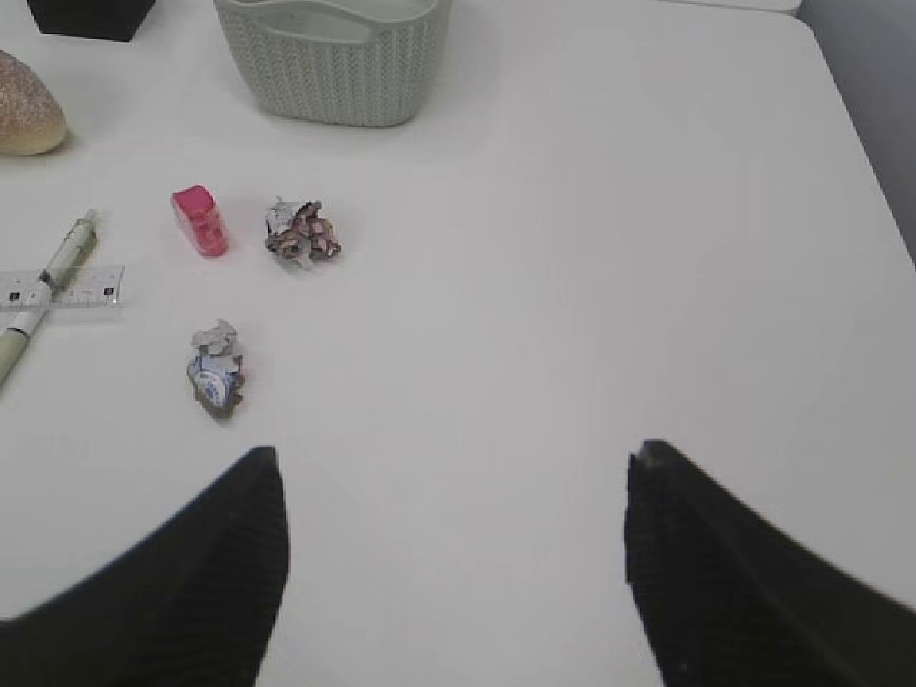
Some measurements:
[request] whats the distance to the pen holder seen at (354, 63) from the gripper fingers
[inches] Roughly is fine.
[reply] roughly 15 inches
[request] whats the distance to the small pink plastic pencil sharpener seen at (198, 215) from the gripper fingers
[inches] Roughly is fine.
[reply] roughly 13 inches
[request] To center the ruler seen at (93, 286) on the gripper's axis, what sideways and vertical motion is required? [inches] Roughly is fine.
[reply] left by 8 inches, then down by 3 inches
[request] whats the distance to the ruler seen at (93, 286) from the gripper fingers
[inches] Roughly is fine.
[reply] roughly 14 inches
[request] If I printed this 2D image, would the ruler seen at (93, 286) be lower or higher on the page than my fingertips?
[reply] higher
